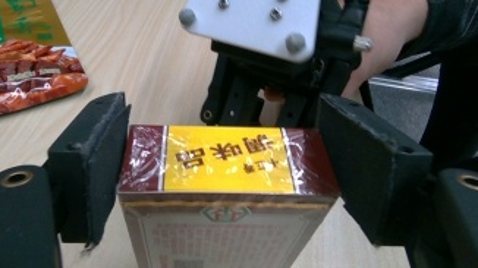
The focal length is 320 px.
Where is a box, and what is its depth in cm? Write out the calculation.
Pixel: (228, 161)
Edges: (119, 197), (336, 197)
Span in the image = 336 − 119 = 217 px
Physical span ≈ 5.1 cm
Distance = focal length × physical span / span in the image = 320 × 5.1 / 217 = 7.5 cm
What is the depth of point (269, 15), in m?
0.131
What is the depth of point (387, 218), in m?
0.066
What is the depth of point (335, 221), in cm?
20.5
